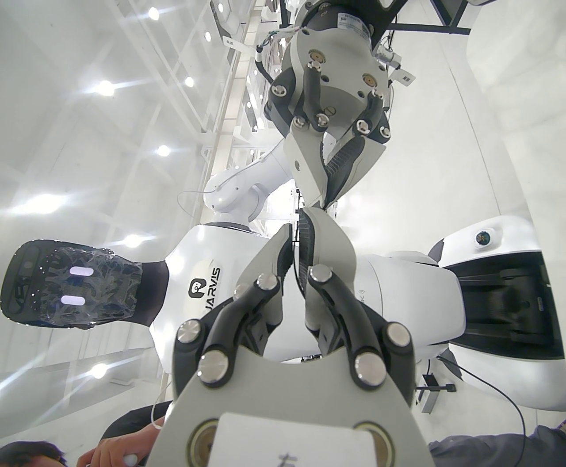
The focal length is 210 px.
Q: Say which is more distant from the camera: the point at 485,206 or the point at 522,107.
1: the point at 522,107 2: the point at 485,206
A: 2
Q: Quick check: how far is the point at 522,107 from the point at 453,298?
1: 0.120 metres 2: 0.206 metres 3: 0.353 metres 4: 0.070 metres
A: 3
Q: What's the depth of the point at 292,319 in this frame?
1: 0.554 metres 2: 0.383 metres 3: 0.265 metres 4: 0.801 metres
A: 2
